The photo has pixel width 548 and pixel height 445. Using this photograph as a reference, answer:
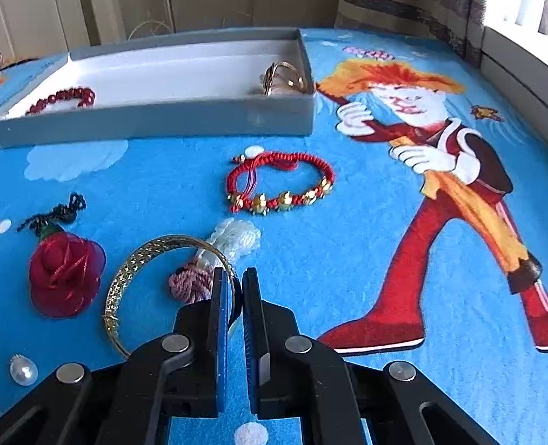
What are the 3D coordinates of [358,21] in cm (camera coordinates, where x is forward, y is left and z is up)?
(56.1, -17.9, 39.1)

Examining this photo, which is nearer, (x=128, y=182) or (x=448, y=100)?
(x=128, y=182)

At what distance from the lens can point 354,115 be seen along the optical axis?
256 millimetres

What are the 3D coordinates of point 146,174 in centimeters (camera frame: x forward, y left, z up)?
(20.8, 8.4, 3.2)

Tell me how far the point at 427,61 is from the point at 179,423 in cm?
43.8

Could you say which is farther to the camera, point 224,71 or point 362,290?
point 224,71

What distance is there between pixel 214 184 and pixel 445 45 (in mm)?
447

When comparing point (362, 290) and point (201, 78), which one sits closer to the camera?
point (362, 290)

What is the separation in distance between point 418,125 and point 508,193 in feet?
0.31

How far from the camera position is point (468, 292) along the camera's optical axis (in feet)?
0.49

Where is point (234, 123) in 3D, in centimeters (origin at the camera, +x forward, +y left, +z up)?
(22.5, 2.7, 6.9)

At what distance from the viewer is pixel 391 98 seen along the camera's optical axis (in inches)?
10.94

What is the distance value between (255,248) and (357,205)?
0.215 ft

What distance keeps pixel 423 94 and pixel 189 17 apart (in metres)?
0.81

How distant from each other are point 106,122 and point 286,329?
0.715ft

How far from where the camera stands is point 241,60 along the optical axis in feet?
1.08

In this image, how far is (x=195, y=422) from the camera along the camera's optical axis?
4.40 inches

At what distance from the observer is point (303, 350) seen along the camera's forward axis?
0.233ft

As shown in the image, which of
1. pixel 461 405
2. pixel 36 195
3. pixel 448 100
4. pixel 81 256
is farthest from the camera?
pixel 448 100

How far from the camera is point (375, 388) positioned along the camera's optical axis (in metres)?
0.07

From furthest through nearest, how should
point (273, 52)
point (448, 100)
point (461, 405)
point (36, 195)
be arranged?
point (273, 52)
point (448, 100)
point (36, 195)
point (461, 405)

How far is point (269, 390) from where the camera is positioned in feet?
0.21

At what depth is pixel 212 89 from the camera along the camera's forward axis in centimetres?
28.4
